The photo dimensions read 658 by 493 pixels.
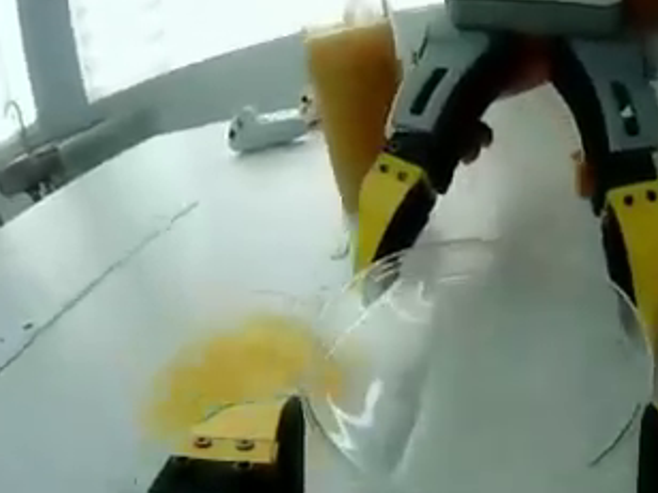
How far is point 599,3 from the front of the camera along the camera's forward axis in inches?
5.47

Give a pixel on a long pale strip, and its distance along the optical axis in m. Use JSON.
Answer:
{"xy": [82, 282], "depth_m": 0.392}

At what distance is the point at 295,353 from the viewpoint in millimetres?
227

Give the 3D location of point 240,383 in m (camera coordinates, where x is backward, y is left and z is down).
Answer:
(-0.217, 0.047, 0.067)

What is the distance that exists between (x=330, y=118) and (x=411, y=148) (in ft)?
0.46

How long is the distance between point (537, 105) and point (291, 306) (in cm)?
43.5

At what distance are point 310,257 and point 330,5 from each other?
0.17m

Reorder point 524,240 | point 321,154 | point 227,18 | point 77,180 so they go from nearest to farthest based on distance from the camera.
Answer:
1. point 524,240
2. point 321,154
3. point 77,180
4. point 227,18

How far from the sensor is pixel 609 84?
0.494 ft

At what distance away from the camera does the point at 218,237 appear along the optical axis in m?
0.39

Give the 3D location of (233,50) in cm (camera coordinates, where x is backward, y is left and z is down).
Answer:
(-144.5, 36.2, -65.5)

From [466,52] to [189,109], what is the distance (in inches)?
64.68

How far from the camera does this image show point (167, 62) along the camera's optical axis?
5.271 feet

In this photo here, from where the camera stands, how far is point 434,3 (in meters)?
1.10

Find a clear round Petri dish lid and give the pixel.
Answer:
(475,361)

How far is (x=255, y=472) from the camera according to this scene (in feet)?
0.28

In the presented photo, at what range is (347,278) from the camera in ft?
0.91

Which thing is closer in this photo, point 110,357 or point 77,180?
point 110,357

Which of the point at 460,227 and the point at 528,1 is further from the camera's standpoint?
the point at 460,227
